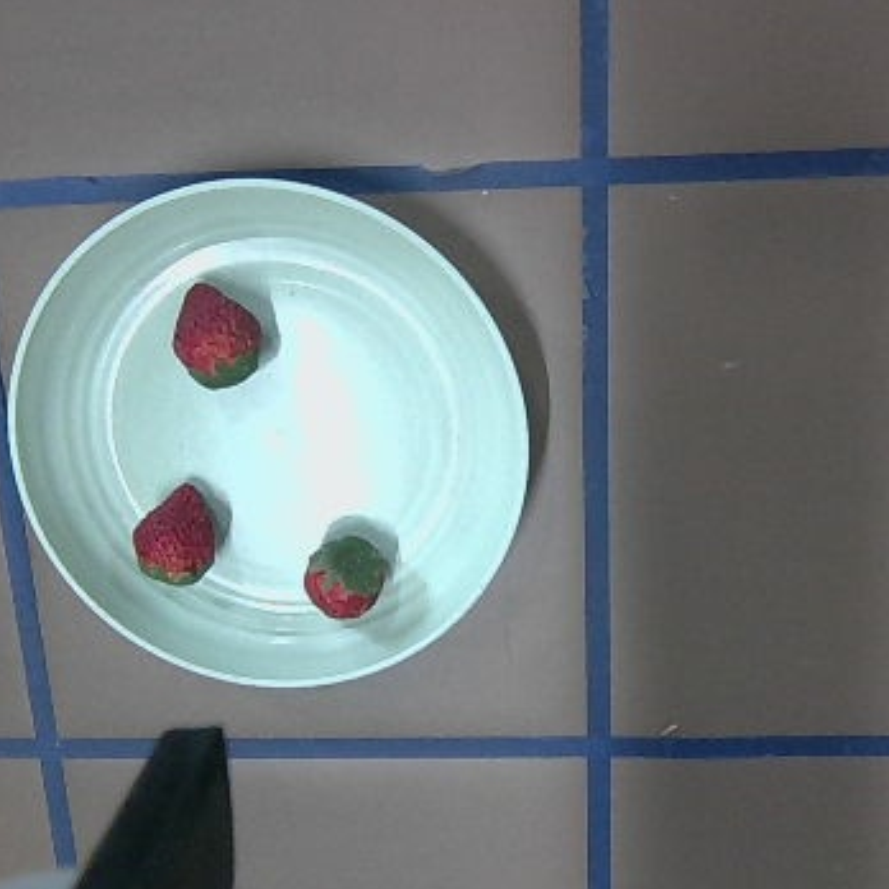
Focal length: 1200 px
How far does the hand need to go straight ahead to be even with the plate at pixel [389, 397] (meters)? 0.305
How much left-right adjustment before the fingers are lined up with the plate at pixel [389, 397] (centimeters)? left 6.1
